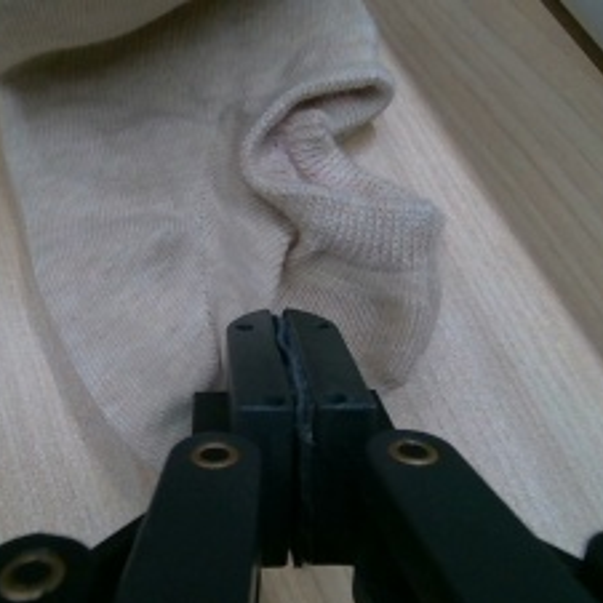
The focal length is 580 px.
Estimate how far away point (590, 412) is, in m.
0.114
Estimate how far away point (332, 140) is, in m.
0.117
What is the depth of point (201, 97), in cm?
12.8
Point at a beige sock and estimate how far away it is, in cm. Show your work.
Pixel: (204, 212)
Edge pixels: (34, 270), (354, 165)
Size in pixels = sqrt((354 - 34)**2 + (270 - 165)**2) = 337 px
Real size ~ 6.9 cm
Depth = focal length * real size / size in pixels = 580 * 6.9 / 337 = 11.9 cm
